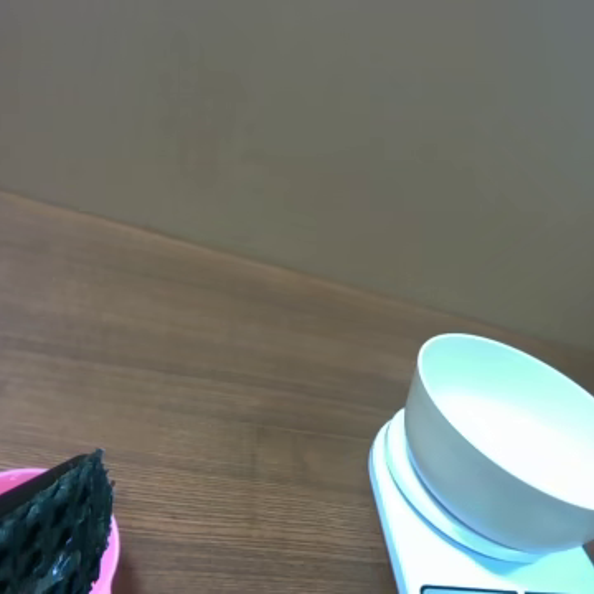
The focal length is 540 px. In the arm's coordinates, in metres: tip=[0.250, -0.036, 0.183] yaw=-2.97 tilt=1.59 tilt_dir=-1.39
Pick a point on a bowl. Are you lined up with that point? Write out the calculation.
Bowl: at (510, 446)
Spot straight below the gripper: below the image
Offset right in the image ≈ 0.178 m
Offset up in the image ≈ 0.257 m
Image right, in the arm's axes = (cos(yaw), sin(yaw)) = (cos(-2.97), sin(-2.97)) = (-0.985, -0.171)
Image up, in the arm's axes = (-sin(yaw), cos(yaw)) = (0.171, -0.985)
Move = offset right · image right + offset up · image up = 0.178 · (-0.985, -0.171) + 0.257 · (0.171, -0.985) = (-0.131, -0.284) m
Goal = tip + move = (0.250, -0.036) + (-0.131, -0.284) = (0.119, -0.320) m
Length of the move = √((-0.131)² + (-0.284)²) = 0.313 m
Lined up (within 0.02 m)? 0.313 ≥ 0.02, so no
